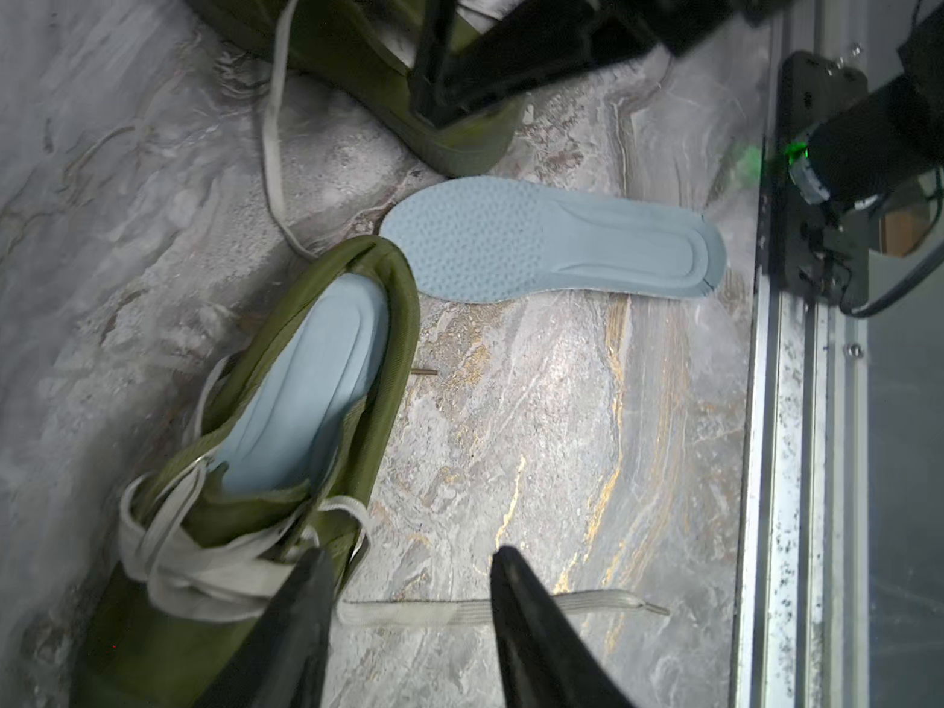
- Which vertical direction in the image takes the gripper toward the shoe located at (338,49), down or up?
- Up
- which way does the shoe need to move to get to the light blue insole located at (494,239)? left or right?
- Right
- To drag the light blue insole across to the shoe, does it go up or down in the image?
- Up
